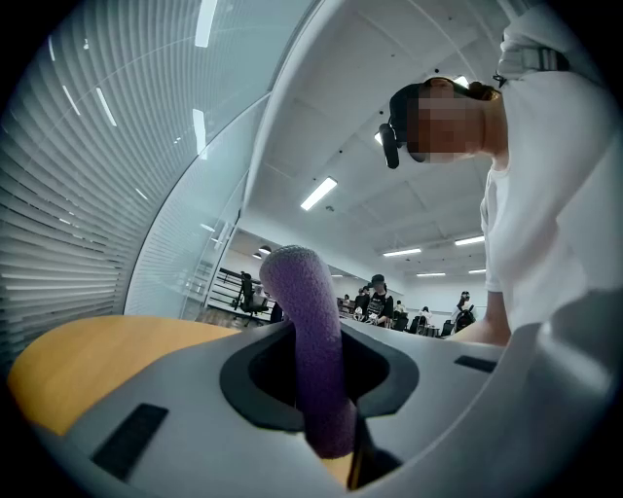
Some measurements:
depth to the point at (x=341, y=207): 14.3ft.
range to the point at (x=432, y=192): 9.0ft.
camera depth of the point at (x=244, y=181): 6.7ft.
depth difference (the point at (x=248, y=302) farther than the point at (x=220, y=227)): 3.3ft.
